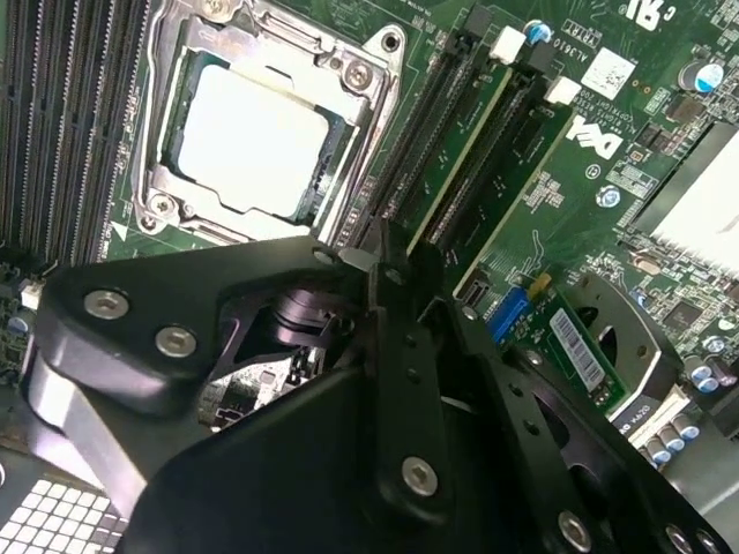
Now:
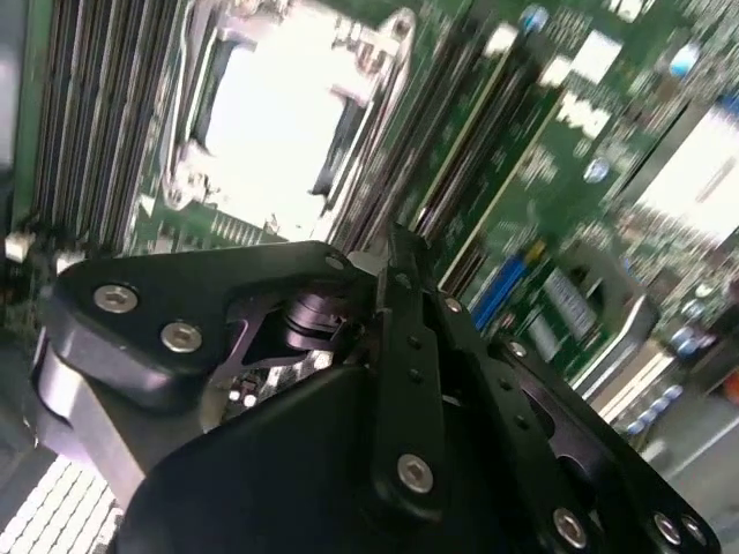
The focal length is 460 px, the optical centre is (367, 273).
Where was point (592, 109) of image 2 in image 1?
[605, 129]
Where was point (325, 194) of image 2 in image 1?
[309, 222]
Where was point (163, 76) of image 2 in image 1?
[131, 94]
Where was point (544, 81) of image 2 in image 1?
[552, 98]
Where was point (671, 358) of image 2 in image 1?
[689, 398]
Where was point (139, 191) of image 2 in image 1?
[110, 217]
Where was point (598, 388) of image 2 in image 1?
hidden
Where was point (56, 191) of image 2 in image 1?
[21, 215]
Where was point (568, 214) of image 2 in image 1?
[577, 243]
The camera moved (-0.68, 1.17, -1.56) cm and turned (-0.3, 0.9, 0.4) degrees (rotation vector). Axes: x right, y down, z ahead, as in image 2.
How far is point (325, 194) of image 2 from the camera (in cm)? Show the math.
In image 1: (309, 222)
Lens distortion: small
With the camera's turn undone = (309, 222) rotated by (0.3, -0.9, -0.4) degrees = (301, 220)
Shift in y = 220 − 194 = 26 px
Pixels from centre = 220 − 273 = -53 px
Depth = (focal length × move down − pixels from centre × move ahead) / shift = (460 × 1.17 − (-53) × (-1.56)) / 26 = (538.2 − 82.68) / 26 = 455.52 / 26 = 17.5 cm
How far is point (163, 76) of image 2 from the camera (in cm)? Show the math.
In image 1: (131, 94)
Lens distortion: small
With the camera's turn undone = (131, 94) rotated by (0.3, -0.9, -0.4) degrees = (120, 91)
Shift in x = 120 − 163 = -43 px
Pixels from centre = 120 − 367 = -247 px
Depth = (focal length × move right − pixels from centre × move ahead) / shift = (460 × (-0.68) − (-247) × (-1.56)) / (-43) = (-312.8 − 385.32) / (-43) = -698.12 / (-43) = 16.2 cm
